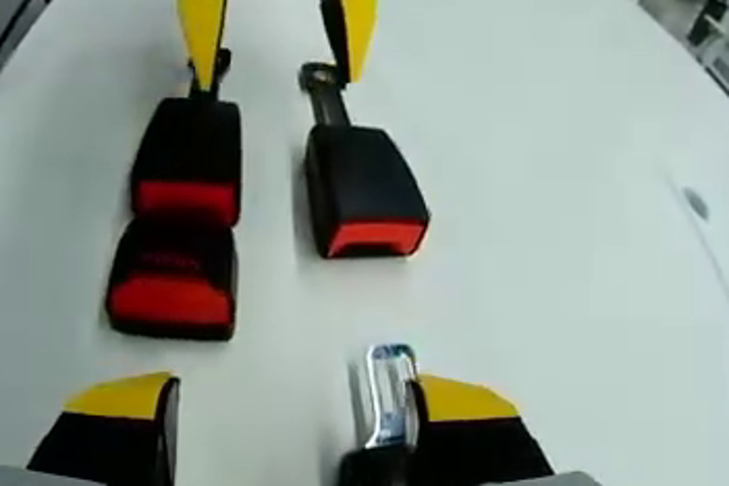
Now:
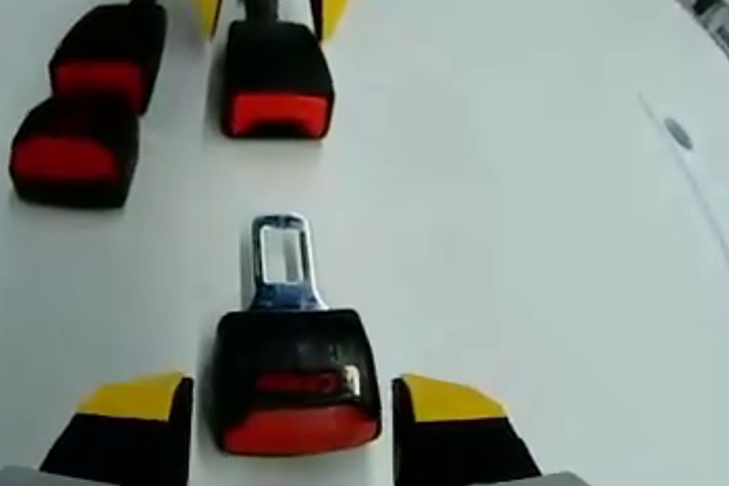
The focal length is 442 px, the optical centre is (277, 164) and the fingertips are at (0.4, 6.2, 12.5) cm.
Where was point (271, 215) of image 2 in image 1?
[383, 344]
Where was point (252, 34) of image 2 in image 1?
[333, 142]
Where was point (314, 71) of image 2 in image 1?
[406, 190]
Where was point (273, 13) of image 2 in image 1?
[338, 107]
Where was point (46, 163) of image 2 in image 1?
[150, 303]
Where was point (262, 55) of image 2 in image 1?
[351, 169]
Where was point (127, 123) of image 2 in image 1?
[230, 255]
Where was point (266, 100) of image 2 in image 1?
[369, 227]
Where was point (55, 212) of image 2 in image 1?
[150, 342]
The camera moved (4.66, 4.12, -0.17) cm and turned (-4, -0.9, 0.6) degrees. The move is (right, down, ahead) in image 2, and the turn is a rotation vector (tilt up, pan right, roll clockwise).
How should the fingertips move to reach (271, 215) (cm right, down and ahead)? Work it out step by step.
Match in image 1: (383, 344)
Lens distortion: large, but it has little effect on this depth
Without the rotation = (383, 344) rotated by (4, 0.9, -0.6) degrees = (389, 308)
Shift in x = 389 - 271 = 118 px
Pixels from centre = 389 - 277 = 112 px
Depth = (focal length * move right - pixels from centre * move ahead) / shift = (442 * 4.66 - 112 * (-0.17)) / 118 = (2059.72 - (-19.04)) / 118 = 2078.76 / 118 = 17.6 cm
Right of the camera = (x - centre x) * depth / focal length = (271 - 277) * 17.6 / 442 = -0.2 cm
Down from the camera = (y - centre y) * depth / focal length = (215 - 164) * 17.6 / 442 = 2.0 cm
From the fingertips = (right, down, depth) - fingertips = (-0.2, 2.0, 17.6) - (0.4, 6.2, 12.5) = (-0.6, -4.2, 5.1) cm
Between the fingers? no
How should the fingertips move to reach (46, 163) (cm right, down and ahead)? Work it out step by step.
Match in image 1: (150, 303)
Lens distortion: too large to triangulate
Depth ≈ 15.7 cm
Right of the camera ≈ -9.1 cm
Down from the camera ≈ -0.1 cm
From the fingertips = (right, down, depth) - fingertips = (-9.1, -0.1, 15.7) - (0.4, 6.2, 12.5) = (-9.5, -6.3, 3.2) cm
Between the fingers? no
